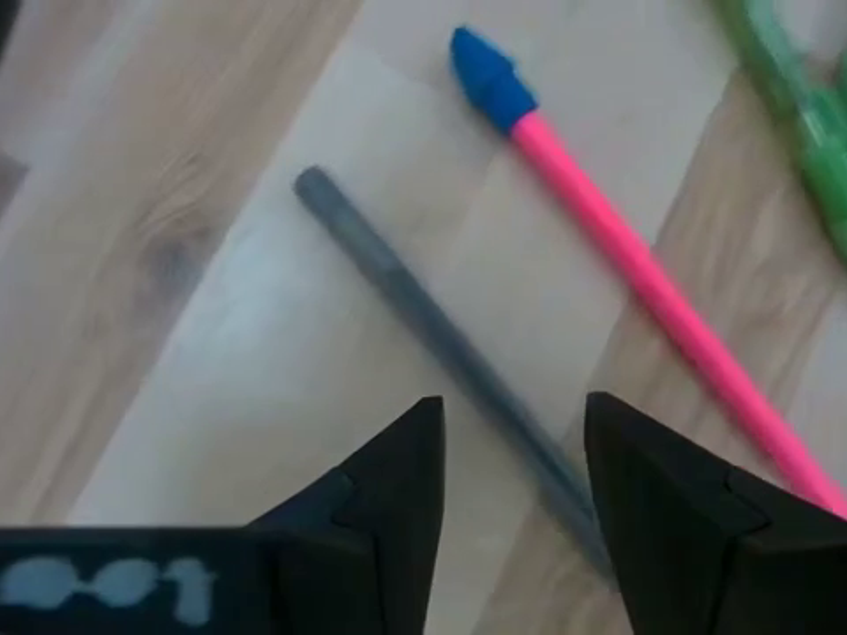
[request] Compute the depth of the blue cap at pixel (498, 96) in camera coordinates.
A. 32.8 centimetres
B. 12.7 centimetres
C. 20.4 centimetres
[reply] B
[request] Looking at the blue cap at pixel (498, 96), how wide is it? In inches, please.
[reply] 0.5 inches
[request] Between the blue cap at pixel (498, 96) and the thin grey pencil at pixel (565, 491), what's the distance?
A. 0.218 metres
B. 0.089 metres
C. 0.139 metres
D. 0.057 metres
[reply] B
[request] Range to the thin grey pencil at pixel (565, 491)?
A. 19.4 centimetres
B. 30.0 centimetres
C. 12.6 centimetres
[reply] C
